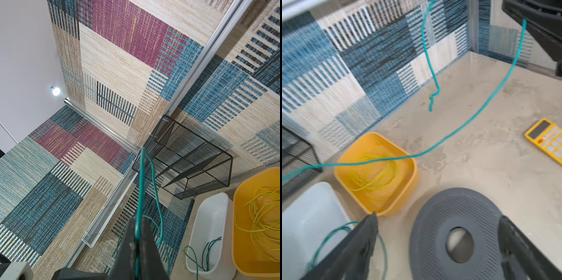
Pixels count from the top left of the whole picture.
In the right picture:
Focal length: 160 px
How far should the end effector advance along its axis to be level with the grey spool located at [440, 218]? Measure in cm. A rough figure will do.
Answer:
Still 16 centimeters.
